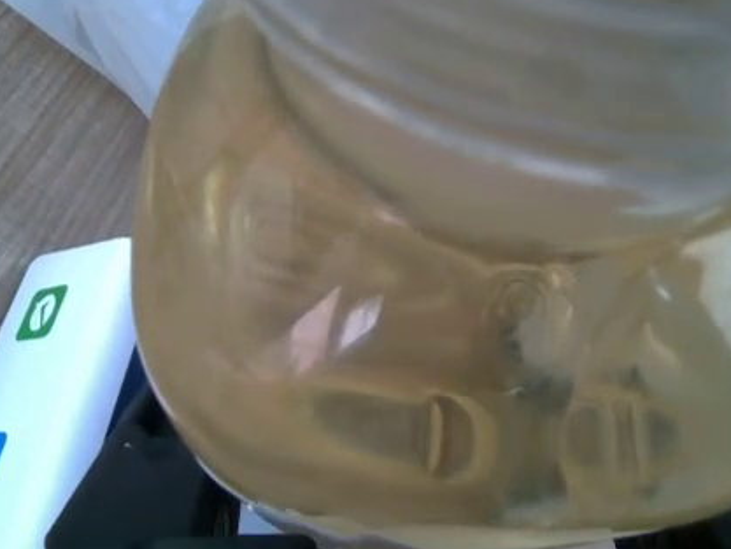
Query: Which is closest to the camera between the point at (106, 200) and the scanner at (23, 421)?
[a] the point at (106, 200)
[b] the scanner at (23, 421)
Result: [b]
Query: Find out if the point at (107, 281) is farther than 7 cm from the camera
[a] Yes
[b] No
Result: [a]
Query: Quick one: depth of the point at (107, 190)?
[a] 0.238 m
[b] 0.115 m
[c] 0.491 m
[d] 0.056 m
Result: [a]
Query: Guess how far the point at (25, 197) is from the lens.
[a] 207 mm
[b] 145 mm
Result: [a]
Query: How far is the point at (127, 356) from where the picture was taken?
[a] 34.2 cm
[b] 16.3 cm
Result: [b]
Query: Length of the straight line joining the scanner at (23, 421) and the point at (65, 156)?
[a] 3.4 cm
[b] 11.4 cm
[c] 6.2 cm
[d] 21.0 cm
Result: [b]
